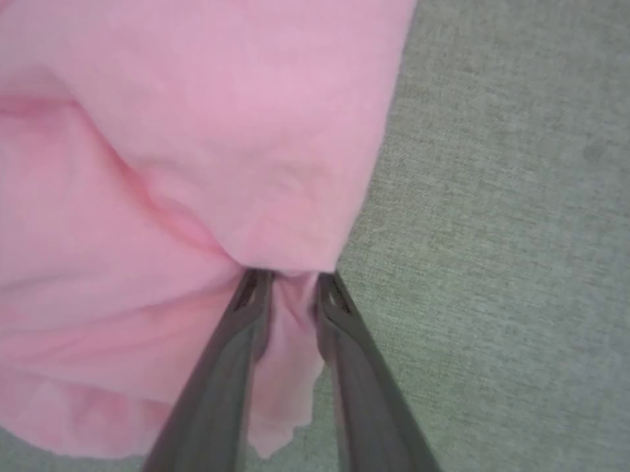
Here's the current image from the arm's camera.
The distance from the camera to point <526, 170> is 11 centimeters.
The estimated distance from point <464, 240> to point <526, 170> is 3 centimeters.
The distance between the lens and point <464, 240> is 11 centimeters.
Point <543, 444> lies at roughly 11 centimeters from the camera.
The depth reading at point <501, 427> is 11 centimeters.
